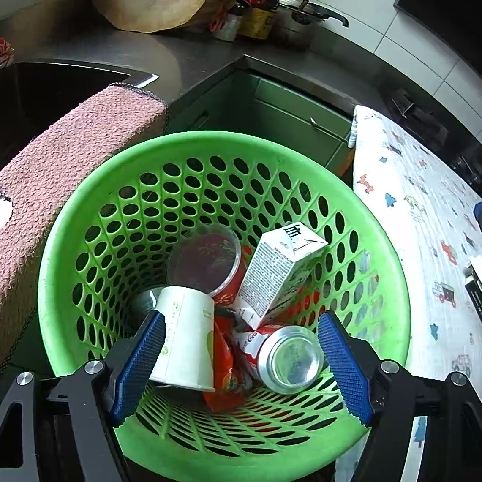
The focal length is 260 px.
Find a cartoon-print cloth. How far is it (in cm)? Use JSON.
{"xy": [421, 203], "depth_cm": 31.8}
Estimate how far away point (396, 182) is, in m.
0.324
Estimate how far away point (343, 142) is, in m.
0.606
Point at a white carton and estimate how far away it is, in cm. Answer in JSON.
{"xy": [281, 264], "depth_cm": 22.4}
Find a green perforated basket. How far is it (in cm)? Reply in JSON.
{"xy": [112, 239], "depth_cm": 19.9}
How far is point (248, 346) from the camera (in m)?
0.251
